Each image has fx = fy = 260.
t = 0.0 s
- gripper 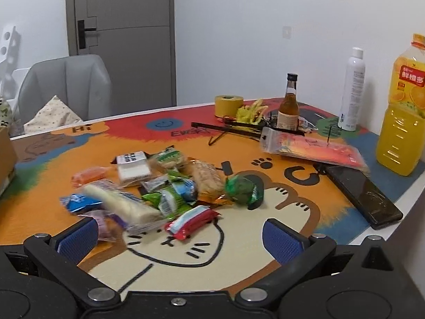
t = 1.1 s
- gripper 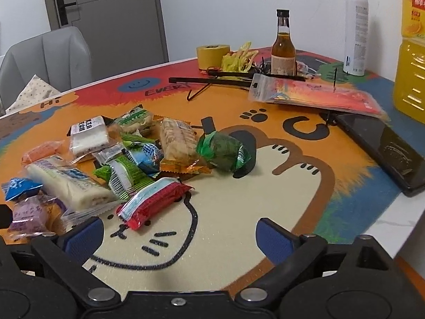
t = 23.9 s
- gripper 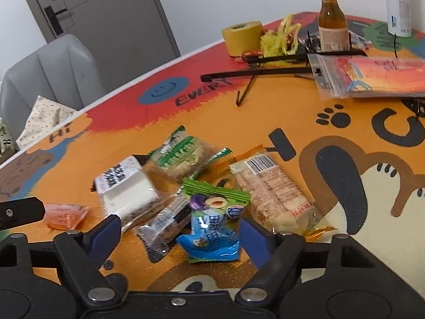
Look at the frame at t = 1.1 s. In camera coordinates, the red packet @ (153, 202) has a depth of 22.7 centimeters.
